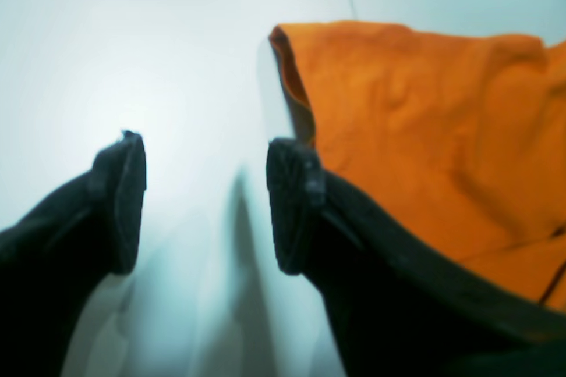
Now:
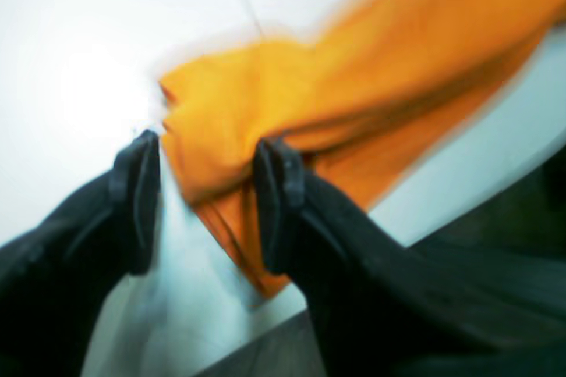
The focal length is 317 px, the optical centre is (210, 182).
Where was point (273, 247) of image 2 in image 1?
on the gripper
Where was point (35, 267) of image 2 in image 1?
on the gripper
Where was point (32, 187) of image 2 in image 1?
[145, 346]
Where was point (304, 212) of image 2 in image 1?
on the gripper
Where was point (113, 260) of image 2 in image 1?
on the gripper
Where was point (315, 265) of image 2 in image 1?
on the gripper
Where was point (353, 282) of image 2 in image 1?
on the gripper
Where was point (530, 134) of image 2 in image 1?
out of view
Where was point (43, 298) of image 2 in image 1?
on the gripper
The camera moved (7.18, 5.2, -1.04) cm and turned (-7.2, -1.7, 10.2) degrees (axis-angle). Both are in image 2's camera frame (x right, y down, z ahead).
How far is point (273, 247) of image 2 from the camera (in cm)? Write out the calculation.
In image 1: it moves with the camera, so can't triangulate
Depth by eye ≈ 8.9 cm
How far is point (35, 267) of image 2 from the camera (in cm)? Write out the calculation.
In image 1: it moves with the camera, so can't triangulate
Depth by eye ≈ 6.2 cm
